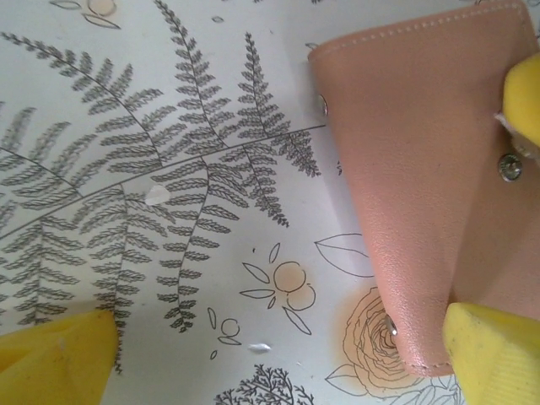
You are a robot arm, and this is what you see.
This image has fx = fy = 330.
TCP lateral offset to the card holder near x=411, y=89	right 1.5 inches
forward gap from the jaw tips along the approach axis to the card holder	1.1 inches
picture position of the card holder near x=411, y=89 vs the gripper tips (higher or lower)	higher
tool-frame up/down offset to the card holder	up 2.4 inches
